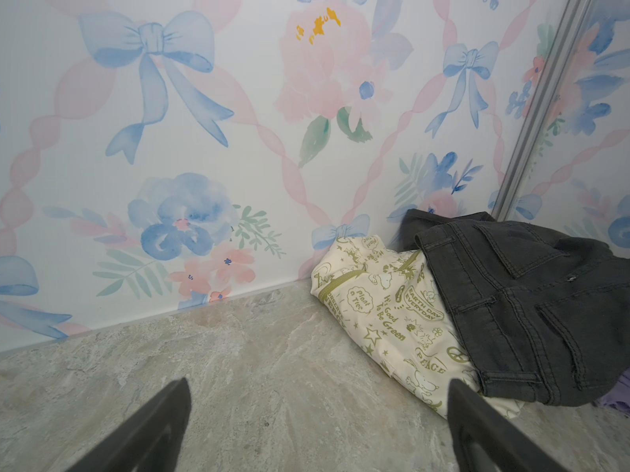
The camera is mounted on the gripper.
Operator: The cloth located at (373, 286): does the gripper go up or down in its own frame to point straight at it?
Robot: To aim directly at the cloth located at (373, 286), the end effector must shift, in its own frame, down.
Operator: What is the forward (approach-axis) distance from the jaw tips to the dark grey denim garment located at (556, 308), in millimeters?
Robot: 221 millimeters from the fingertips.
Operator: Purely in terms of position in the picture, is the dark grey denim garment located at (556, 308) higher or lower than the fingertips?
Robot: The dark grey denim garment located at (556, 308) is higher in the picture.
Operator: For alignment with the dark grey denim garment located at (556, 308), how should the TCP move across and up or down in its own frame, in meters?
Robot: It's 0.336 meters to the right and 0.152 meters down in the gripper's frame.
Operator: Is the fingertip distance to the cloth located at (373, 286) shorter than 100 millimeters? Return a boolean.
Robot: False
